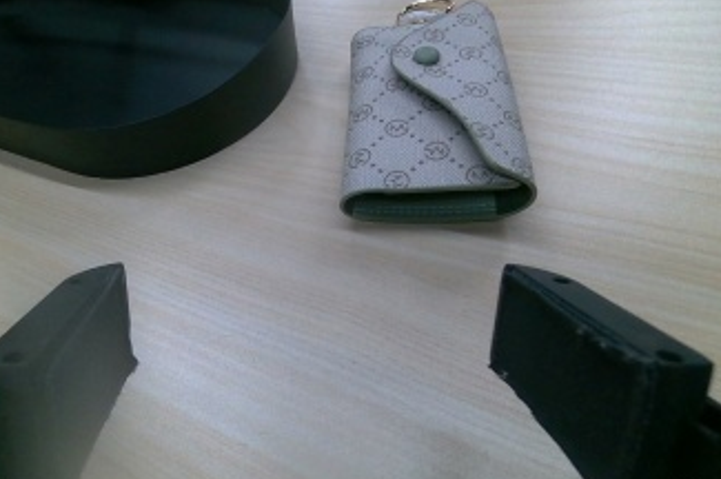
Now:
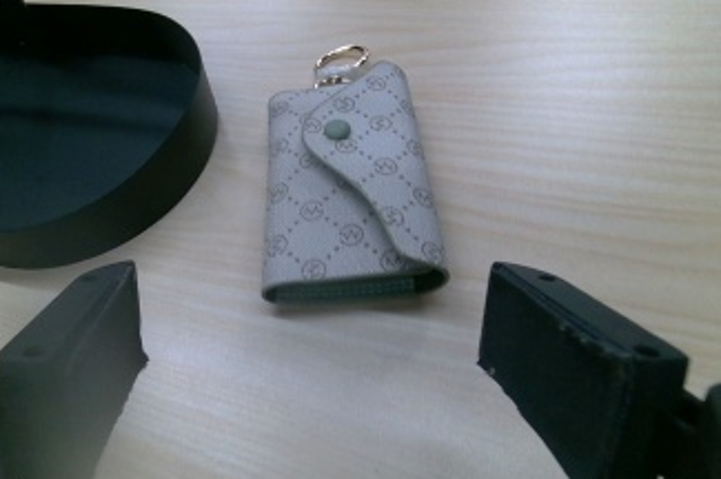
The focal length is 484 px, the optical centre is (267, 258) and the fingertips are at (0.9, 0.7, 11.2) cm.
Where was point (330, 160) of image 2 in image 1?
[419, 81]
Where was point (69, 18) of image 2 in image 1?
out of view
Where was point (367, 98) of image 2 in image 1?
[457, 32]
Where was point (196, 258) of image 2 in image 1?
[272, 176]
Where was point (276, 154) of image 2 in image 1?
[360, 80]
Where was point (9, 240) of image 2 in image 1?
[84, 149]
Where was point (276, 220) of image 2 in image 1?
[359, 136]
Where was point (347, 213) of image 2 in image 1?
[433, 132]
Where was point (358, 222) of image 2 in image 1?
[444, 140]
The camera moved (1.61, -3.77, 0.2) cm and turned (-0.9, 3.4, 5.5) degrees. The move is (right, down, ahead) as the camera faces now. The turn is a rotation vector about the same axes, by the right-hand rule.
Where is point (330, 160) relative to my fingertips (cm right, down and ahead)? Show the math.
Same point in image 1: (419, 81)
Lens distortion: small
Corrected for the turn = (419, 81) rotated by (0.9, -3.4, -5.5) degrees = (371, 63)
Disparity in y = 63 - 160 = -97 px
Pixels from centre = 63 - 258 = -195 px
Depth = (focal length · move down - pixels from centre · move ahead) / disparity = (484 · (-3.77) - (-195) · 0.2) / (-97) = (-1824.68 - (-39)) / (-97) = -1785.68 / (-97) = 18.4 cm
Right of the camera = (x - centre x) · depth / focal length = (330 - 267) · 18.4 / 484 = 2.4 cm
Down from the camera = (y - centre y) · depth / focal length = (160 - 258) · 18.4 / 484 = -3.7 cm
Offset = (right, down, depth) - fingertips = (2.4, -3.7, 18.4) - (0.9, 0.7, 11.2) = (1.5, -4.4, 7.2) cm
Is that point where the fingertips would close? no
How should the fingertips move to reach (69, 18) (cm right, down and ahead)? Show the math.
Same point in image 1: out of view, so can't triangulate
Depth ≈ 28.3 cm
Right of the camera ≈ -11.7 cm
Down from the camera ≈ -14.2 cm
Offset = (right, down, depth) - fingertips = (-11.7, -14.2, 28.3) - (0.9, 0.7, 11.2) = (-12.6, -14.9, 17.1) cm
Is that point where the fingertips would close? no
